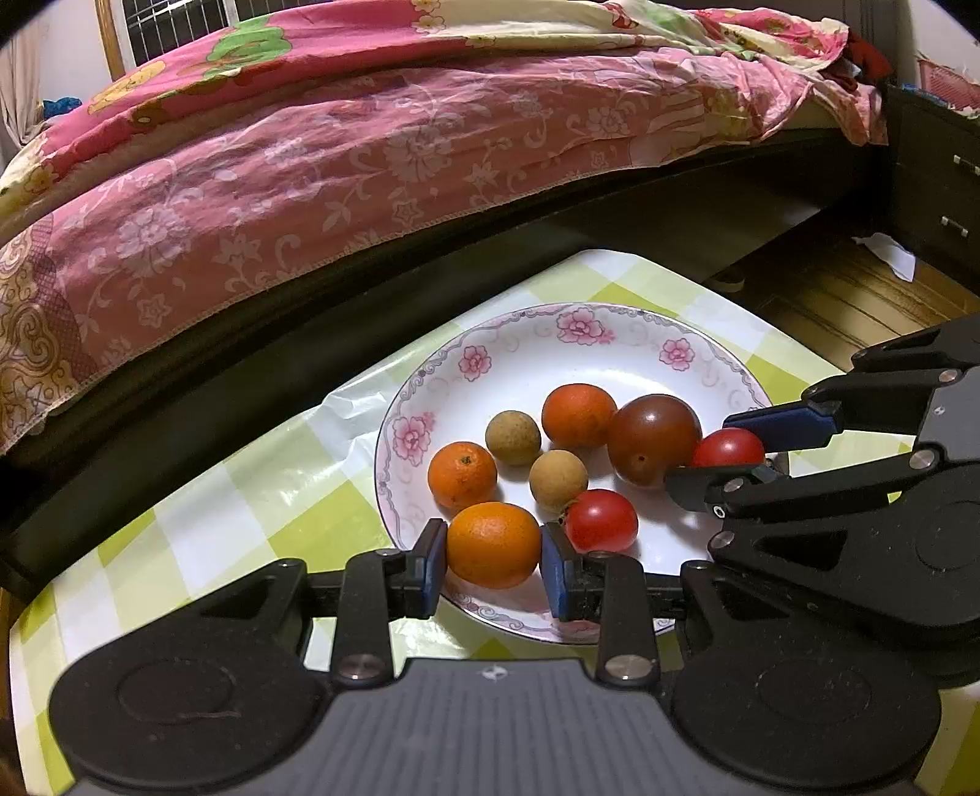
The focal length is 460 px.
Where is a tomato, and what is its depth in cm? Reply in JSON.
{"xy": [600, 518], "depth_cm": 16.3}
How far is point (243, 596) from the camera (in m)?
0.078
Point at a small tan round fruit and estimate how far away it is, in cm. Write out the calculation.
Location: (512, 432)
Opposite edges: (485, 437), (541, 437)
Apparent size = 541 - 485 = 56 px
Actual size ≈ 2.5 cm
Distance = focal length × actual size / apparent size = 460 × 2.5 / 56 = 20.5 cm
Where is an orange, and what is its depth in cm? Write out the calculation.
Location: (495, 540)
Opposite edges: (493, 502), (493, 588)
Apparent size = 588 - 502 = 86 px
Actual size ≈ 2.8 cm
Distance = focal length × actual size / apparent size = 460 × 2.8 / 86 = 15.0 cm
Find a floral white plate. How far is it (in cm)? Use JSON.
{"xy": [515, 357], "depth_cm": 24.6}
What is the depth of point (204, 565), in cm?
19.4
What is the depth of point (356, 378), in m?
0.258
